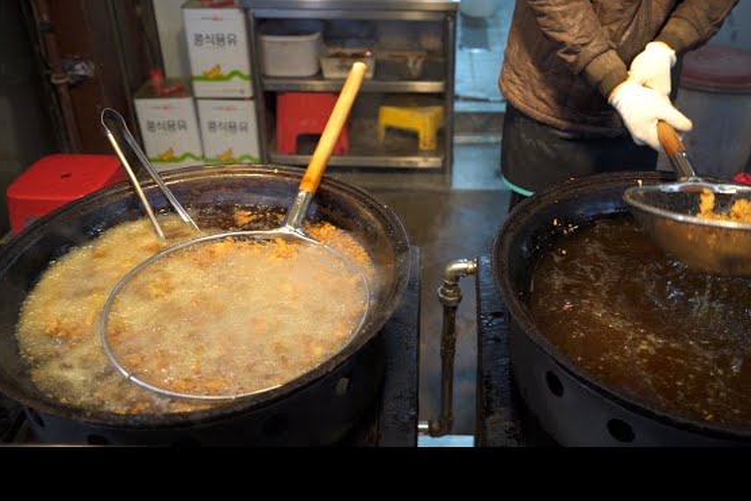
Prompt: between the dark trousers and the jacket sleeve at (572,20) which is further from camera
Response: For the dark trousers versus the jacket sleeve at (572,20), the deeper object is the dark trousers.

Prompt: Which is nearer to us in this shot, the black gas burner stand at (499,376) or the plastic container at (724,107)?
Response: Weighing the black gas burner stand at (499,376) against the plastic container at (724,107) for camera distance, the nearer is the black gas burner stand.

